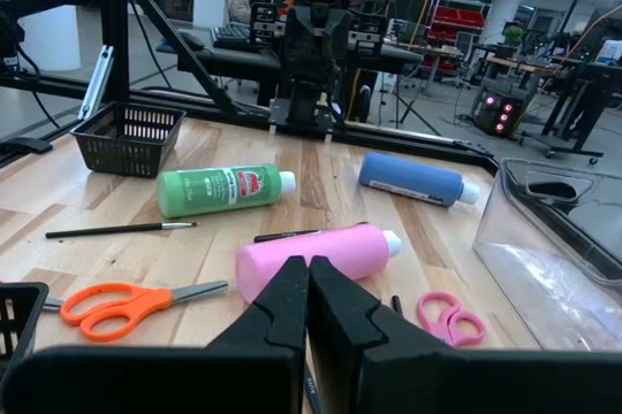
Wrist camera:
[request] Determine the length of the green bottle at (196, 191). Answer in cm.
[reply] 16.5 cm.
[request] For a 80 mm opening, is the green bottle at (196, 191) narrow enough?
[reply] Yes.
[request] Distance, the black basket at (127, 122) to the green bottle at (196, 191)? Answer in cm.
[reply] 25.8 cm.
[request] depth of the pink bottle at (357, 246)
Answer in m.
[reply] 0.333 m.
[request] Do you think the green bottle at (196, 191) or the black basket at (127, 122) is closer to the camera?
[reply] The green bottle.
